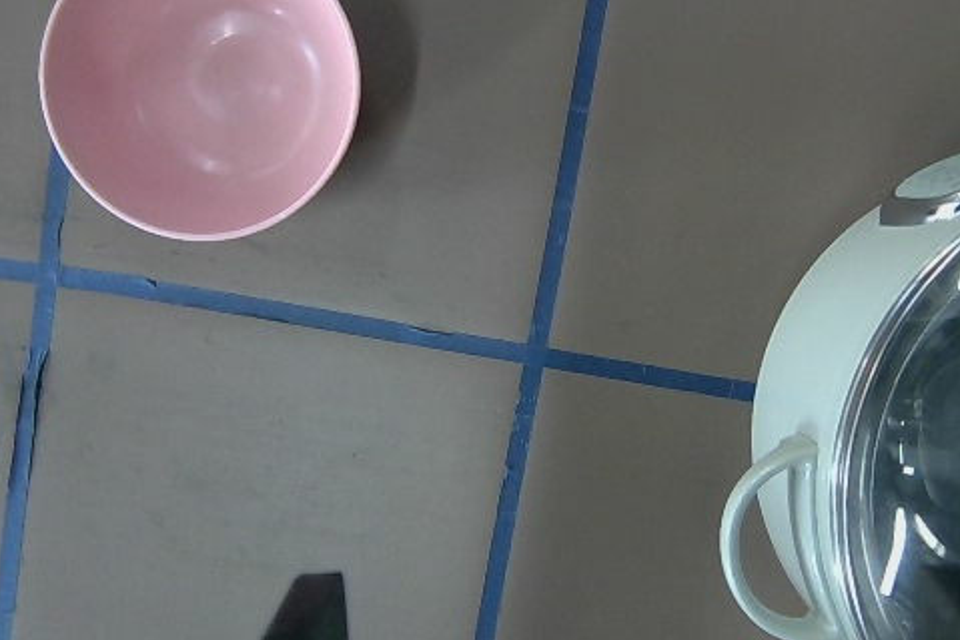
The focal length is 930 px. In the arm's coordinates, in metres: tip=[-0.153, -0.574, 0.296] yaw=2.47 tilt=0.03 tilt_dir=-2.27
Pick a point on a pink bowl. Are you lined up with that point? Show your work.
Pink bowl: pixel (201, 75)
Where the gripper would land: (575, 331)
Gap right in the image ≈ -0.174 m
Gap up in the image ≈ 0.125 m
Image right, in the arm's axes = (cos(yaw), sin(yaw)) = (cos(2.47), sin(2.47)) = (-0.783, 0.622)
Image up, in the arm's axes = (-sin(yaw), cos(yaw)) = (-0.622, -0.783)
Move = gap right × image right + gap up × image up = -0.174 × (-0.783, 0.622) + 0.125 × (-0.622, -0.783) = (0.058, -0.206) m
Target = tip + move = (-0.153, -0.574) + (0.058, -0.206) = (-0.095, -0.780) m
Distance to move = √(0.058² + (-0.206)²) = 0.214 m
Lined up (within 0.02 m)? 0.214 ≥ 0.02, so no
